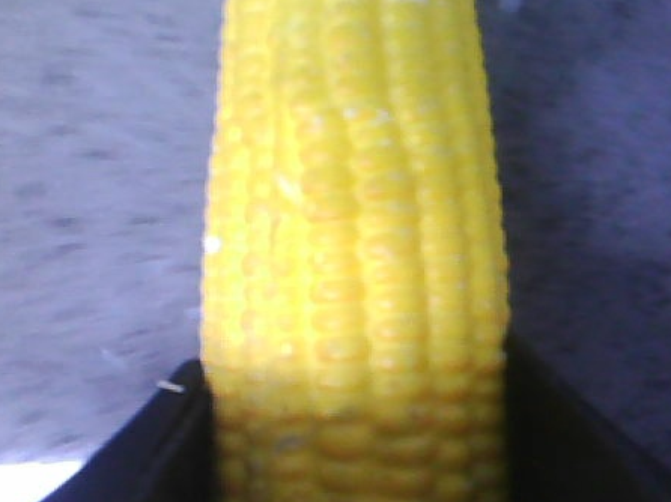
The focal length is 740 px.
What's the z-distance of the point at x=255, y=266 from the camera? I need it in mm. around 95 millimetres
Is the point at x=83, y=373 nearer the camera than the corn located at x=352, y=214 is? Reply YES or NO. NO
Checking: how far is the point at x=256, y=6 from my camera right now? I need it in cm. around 10 centimetres
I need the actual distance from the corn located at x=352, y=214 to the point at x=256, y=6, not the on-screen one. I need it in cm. around 4 centimetres
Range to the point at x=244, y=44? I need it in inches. around 4 inches
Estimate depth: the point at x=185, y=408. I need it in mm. around 98 millimetres
